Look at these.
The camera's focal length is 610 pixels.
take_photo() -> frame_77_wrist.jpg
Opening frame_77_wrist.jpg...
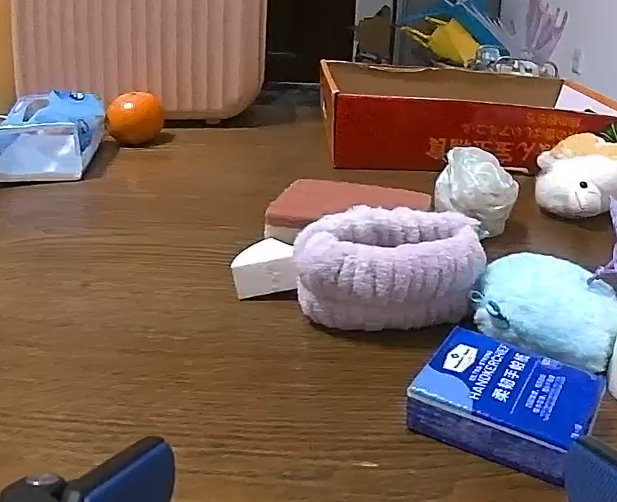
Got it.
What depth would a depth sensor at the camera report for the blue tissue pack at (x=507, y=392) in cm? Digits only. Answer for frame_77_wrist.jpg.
23.3
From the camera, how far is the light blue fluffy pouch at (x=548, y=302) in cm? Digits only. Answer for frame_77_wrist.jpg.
28.4
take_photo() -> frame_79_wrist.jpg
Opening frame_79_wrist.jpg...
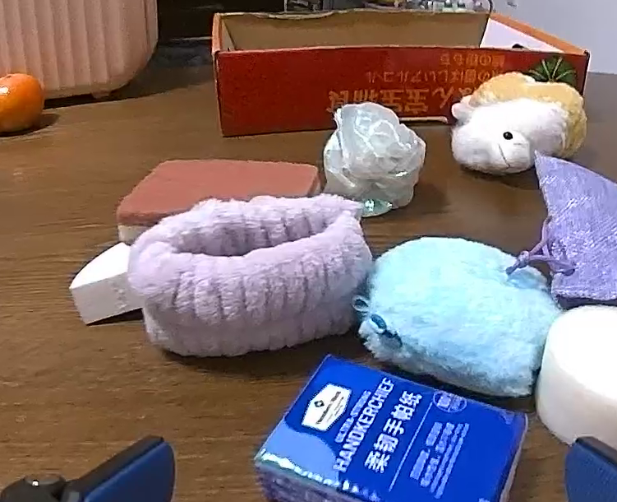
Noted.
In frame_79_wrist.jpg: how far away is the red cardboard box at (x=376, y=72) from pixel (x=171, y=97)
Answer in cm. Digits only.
23.2
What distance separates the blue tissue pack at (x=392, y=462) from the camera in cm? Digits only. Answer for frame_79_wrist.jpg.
17.4
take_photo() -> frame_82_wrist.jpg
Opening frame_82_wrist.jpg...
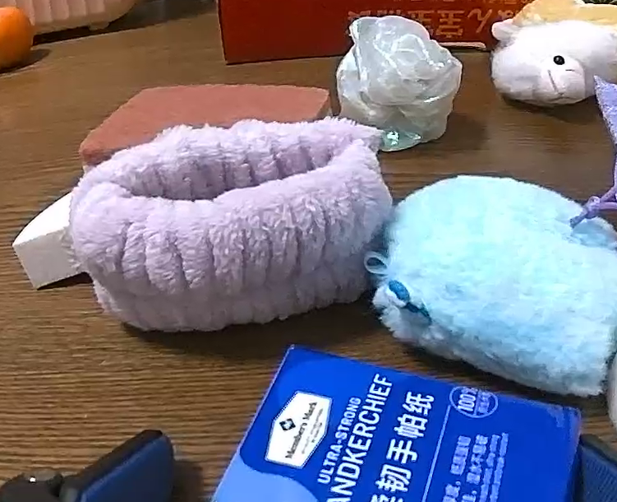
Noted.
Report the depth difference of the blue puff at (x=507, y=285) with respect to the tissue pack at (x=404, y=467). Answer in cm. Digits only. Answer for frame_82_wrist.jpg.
3.7
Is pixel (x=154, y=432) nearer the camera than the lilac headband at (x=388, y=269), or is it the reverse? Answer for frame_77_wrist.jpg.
pixel (x=154, y=432)
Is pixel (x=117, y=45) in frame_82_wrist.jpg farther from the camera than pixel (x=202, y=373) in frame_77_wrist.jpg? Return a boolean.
True
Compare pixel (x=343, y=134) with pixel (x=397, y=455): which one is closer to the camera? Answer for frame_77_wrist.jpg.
pixel (x=397, y=455)
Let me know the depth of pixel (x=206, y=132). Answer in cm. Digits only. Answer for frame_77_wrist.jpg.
68.0
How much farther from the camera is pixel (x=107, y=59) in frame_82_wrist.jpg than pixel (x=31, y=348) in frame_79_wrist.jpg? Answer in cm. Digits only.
20.1
